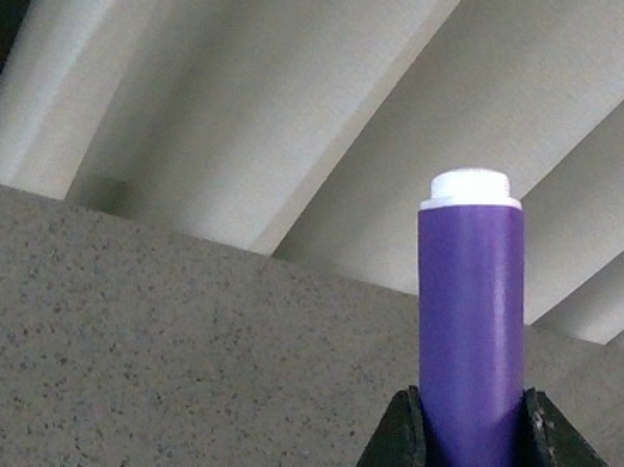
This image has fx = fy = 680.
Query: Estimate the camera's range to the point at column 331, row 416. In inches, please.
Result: Around 14.5 in
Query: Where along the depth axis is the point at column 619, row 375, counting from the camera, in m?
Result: Around 0.611 m
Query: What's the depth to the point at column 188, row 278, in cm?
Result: Around 38.7 cm
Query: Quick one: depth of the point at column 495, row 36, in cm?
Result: Around 39.0 cm
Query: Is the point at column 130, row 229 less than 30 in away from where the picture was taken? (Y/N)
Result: Y
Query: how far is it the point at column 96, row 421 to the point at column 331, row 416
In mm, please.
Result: Around 127 mm
